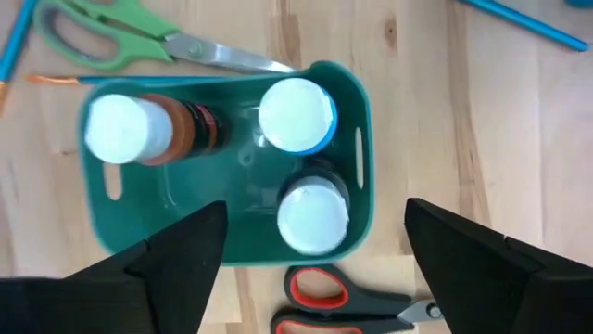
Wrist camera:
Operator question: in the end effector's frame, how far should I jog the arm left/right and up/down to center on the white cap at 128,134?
left 75 mm, up 25 mm

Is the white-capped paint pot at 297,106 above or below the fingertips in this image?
above

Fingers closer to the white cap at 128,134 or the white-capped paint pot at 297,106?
the white-capped paint pot

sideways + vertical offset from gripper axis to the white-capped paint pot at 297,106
left 10 mm, up 37 mm

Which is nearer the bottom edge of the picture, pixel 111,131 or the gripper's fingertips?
the gripper's fingertips

